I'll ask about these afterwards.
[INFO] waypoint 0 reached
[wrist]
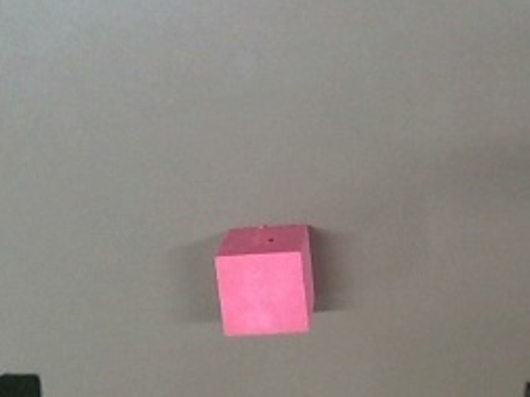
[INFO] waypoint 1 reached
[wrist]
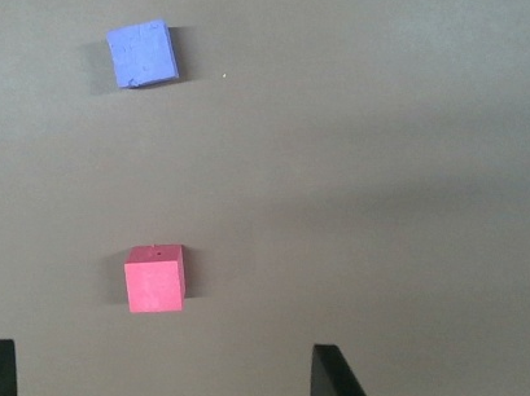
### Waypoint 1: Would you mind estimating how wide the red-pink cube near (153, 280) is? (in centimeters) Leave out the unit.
6.6

